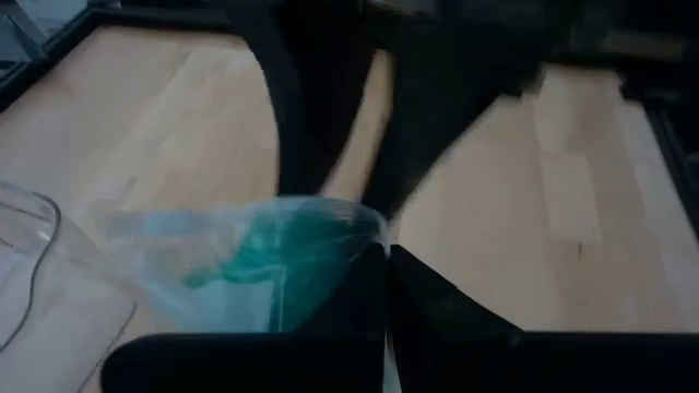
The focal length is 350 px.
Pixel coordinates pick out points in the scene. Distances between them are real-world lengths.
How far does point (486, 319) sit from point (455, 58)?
0.051 metres

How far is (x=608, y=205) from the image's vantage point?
1.036ft

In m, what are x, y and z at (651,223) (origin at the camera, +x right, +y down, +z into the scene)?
(0.262, 0.021, 0.305)

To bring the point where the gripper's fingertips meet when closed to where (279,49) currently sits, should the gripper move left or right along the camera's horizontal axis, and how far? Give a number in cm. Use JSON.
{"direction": "left", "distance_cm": 3.0}

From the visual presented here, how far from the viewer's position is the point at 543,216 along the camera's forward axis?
311 millimetres

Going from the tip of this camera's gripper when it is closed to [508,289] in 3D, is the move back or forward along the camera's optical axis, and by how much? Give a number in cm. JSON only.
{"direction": "forward", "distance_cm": 16.4}

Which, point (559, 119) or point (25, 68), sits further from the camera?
point (25, 68)

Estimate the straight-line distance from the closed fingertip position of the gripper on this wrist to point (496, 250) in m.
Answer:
0.215

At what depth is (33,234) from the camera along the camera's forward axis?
0.313 metres

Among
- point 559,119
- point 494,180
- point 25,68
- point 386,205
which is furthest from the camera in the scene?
point 25,68

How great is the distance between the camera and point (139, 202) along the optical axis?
0.330m

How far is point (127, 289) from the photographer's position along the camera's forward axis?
280mm

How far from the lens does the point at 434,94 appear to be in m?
0.081

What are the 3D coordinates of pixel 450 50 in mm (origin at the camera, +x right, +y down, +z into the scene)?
(20, -30, 71)

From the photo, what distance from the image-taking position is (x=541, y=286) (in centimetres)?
27.4

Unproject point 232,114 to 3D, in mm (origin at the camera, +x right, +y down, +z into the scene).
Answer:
(-136, -97, 399)

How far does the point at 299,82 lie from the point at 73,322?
11.30 inches

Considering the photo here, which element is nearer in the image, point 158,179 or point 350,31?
point 350,31

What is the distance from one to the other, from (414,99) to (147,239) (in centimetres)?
30.1

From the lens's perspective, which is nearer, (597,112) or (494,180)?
(494,180)

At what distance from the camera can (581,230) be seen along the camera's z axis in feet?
0.992

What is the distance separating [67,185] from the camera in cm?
34.4

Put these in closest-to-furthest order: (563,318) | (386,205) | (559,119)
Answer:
(386,205)
(563,318)
(559,119)

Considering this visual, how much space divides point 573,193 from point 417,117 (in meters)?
0.305

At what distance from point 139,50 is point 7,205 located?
25.8 cm

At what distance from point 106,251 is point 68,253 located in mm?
33

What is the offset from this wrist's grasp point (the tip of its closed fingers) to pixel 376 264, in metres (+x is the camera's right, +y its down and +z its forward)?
(-0.004, -0.003, -0.022)
